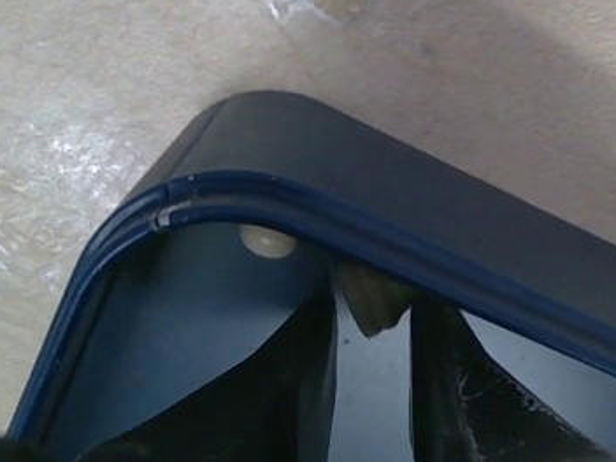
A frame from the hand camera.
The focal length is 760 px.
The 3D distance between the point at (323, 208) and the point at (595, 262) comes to 6 centimetres.
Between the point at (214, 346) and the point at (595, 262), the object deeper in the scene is the point at (214, 346).
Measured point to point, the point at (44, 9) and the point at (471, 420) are 11 centimetres apart.
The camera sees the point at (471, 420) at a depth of 8 centimetres.
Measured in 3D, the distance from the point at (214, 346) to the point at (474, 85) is 8 centimetres.
